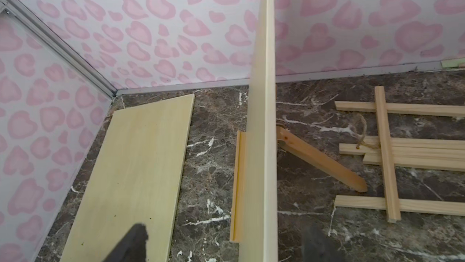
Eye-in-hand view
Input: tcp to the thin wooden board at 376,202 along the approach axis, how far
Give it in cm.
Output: 21.9 centimeters
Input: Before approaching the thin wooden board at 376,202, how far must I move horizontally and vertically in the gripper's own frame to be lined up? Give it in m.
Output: 0.244 meters to the right, 0.228 meters down
